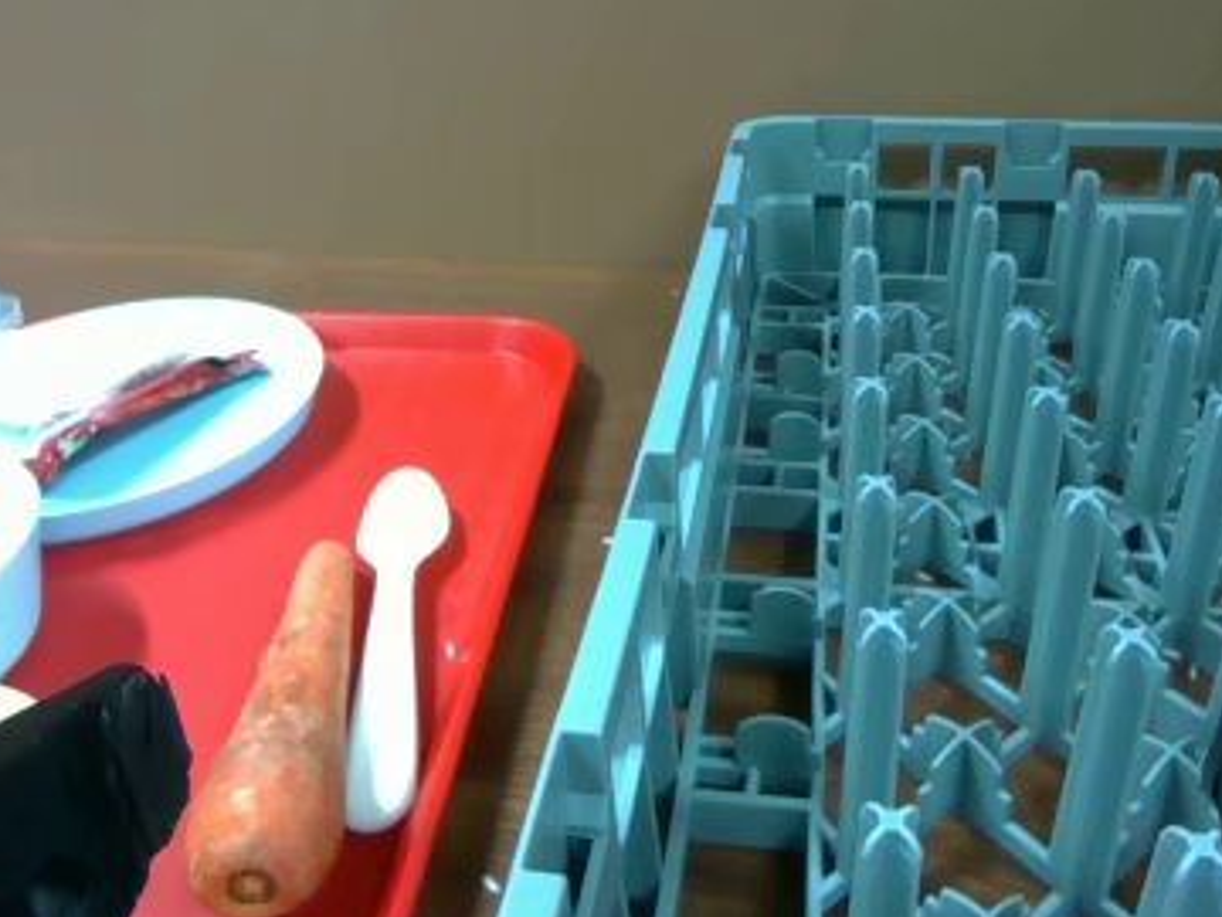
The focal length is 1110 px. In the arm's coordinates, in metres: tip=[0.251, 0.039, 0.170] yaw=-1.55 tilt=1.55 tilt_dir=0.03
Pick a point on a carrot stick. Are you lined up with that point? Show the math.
Carrot stick: at (269, 810)
Where the gripper would land if lowered straight down: below the picture
Offset right in the picture ≈ -0.103 m
Offset up in the picture ≈ 0.112 m
Picture right, in the arm's axes = (cos(yaw), sin(yaw)) = (cos(-1.55), sin(-1.55)) = (0.021, -1.000)
Picture up, in the arm's axes = (-sin(yaw), cos(yaw)) = (1.000, 0.021)
Move = offset right · picture right + offset up · picture up = -0.103 · (0.021, -1.000) + 0.112 · (1.000, 0.021) = (0.110, 0.105) m
Target = tip + move = (0.251, 0.039) + (0.110, 0.105) = (0.361, 0.144) m
Length of the move = √(0.110² + 0.105²) = 0.152 m
Lined up (within 0.02 m)? 0.152 ≥ 0.02, so no
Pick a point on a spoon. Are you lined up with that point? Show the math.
Spoon: at (405, 514)
Where the gripper would land if lowered straight down: below the picture
Offset right in the picture ≈ -0.111 m
Offset up in the picture ≈ 0.261 m
Picture right, in the arm's axes = (cos(yaw), sin(yaw)) = (cos(-1.55), sin(-1.55)) = (0.021, -1.000)
Picture up, in the arm's axes = (-sin(yaw), cos(yaw)) = (1.000, 0.021)
Move = offset right · picture right + offset up · picture up = -0.111 · (0.021, -1.000) + 0.261 · (1.000, 0.021) = (0.259, 0.116) m
Target = tip + move = (0.251, 0.039) + (0.259, 0.116) = (0.510, 0.155) m
Length of the move = √(0.259² + 0.116²) = 0.284 m
Lined up (within 0.02 m)? 0.284 ≥ 0.02, so no
